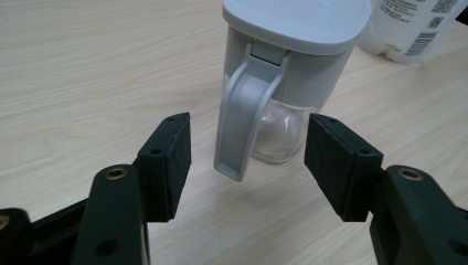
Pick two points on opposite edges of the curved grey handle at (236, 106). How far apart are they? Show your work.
Physical span: about 2.1 cm
Edge pixels: (222, 100), (260, 116)
Span in pixels = sqrt((260 - 222)^2 + (116 - 100)^2) = 41 px
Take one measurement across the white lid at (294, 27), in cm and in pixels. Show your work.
Physical span: about 6.3 cm
Edge pixels: (233, 27), (363, 27)
Span in pixels = 363 - 233 = 130 px
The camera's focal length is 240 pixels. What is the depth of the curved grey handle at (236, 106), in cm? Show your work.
Distance = focal length * physical span / span in pixels = 240 * 2.1 / 41 = 12.3 cm
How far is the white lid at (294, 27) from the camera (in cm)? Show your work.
Distance = focal length * physical span / span in pixels = 240 * 6.3 / 130 = 11.6 cm
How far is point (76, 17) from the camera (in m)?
0.316
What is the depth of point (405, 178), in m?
0.069
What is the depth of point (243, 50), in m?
0.128
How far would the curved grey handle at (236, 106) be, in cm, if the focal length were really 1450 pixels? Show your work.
Distance = focal length * physical span / span in pixels = 1450 * 2.1 / 41 = 74.3 cm
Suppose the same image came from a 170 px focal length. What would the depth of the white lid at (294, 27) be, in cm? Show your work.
Distance = focal length * physical span / span in pixels = 170 * 6.3 / 130 = 8.2 cm
